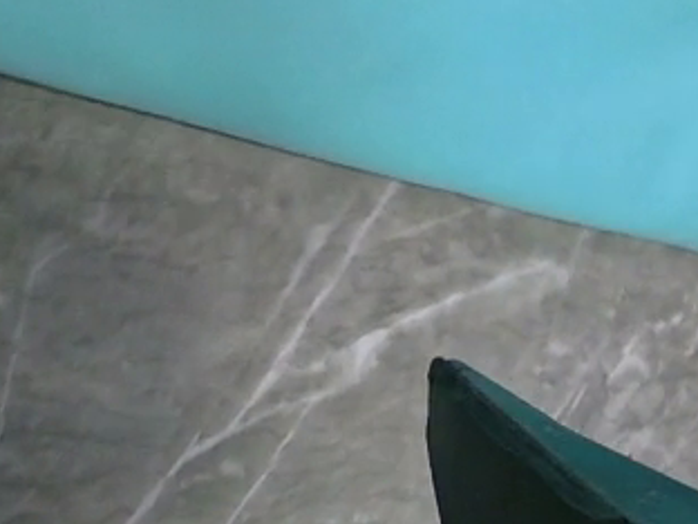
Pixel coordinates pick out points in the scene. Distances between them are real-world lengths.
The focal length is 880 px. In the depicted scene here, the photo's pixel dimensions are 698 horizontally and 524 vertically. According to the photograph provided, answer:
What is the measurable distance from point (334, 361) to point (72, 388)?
8.5 cm

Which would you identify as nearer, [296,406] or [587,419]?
[296,406]

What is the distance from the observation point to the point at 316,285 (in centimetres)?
26.0

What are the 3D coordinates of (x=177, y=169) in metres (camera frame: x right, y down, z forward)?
(-0.044, -0.024, 0.223)

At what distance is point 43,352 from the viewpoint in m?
0.21

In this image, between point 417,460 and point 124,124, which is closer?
point 124,124

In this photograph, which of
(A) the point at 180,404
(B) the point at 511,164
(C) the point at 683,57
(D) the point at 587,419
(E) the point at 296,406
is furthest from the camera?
(D) the point at 587,419

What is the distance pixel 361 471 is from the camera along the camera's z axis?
291 mm

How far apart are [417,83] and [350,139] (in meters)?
0.03

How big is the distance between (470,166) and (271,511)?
124 millimetres

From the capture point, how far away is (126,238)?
21.9 cm

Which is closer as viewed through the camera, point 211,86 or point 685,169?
point 211,86

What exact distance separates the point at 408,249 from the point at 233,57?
0.09 m

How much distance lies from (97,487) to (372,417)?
9.5 cm

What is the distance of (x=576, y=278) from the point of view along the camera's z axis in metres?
0.33

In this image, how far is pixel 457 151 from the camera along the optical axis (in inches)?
10.85

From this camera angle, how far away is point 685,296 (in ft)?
1.24

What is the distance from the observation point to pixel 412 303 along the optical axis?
286 mm

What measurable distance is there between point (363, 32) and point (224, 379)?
0.10m

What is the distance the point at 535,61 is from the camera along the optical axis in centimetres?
28.3

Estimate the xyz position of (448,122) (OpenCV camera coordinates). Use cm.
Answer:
(2.9, -4.2, 27.1)

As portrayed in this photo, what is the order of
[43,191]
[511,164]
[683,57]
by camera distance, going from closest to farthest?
[43,191]
[511,164]
[683,57]

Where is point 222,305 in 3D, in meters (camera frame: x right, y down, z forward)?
(-0.035, 0.012, 0.242)
